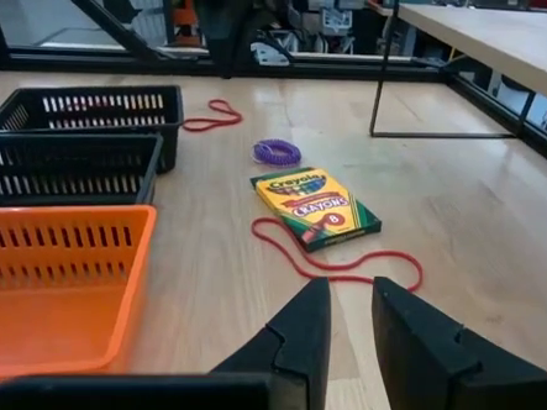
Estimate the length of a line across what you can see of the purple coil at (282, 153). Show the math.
Actual size: about 5.1 cm
Edge pixels: (252, 153), (300, 153)
Size in pixels = 300 - 252 = 48 px
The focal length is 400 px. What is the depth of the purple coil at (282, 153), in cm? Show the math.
Depth = focal length * actual size / size in pixels = 400 * 5.1 / 48 = 42.5 cm
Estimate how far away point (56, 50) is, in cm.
63.9
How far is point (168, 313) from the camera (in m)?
0.248
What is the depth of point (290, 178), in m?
0.373
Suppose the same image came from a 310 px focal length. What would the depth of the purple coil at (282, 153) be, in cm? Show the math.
Depth = focal length * actual size / size in pixels = 310 * 5.1 / 48 = 32.9 cm
